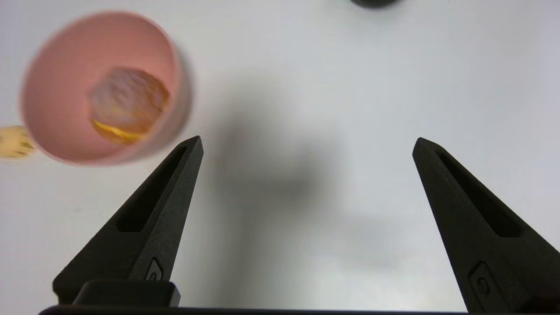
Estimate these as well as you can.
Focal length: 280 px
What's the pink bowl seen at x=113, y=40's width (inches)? Maybe 5.9 in.
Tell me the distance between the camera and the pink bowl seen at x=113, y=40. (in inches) 11.5 in or so.
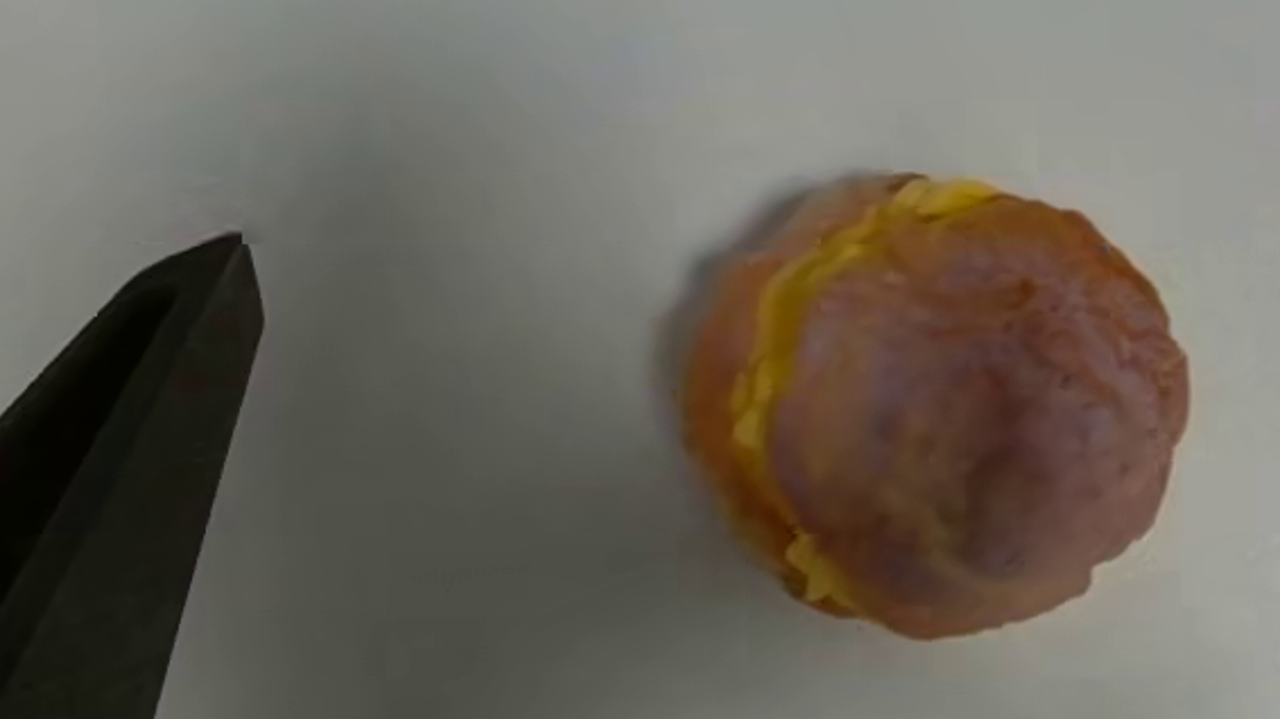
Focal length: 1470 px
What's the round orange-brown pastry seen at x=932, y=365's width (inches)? Maybe 3.0 in.
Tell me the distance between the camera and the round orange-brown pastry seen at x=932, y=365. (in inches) 8.1 in or so.
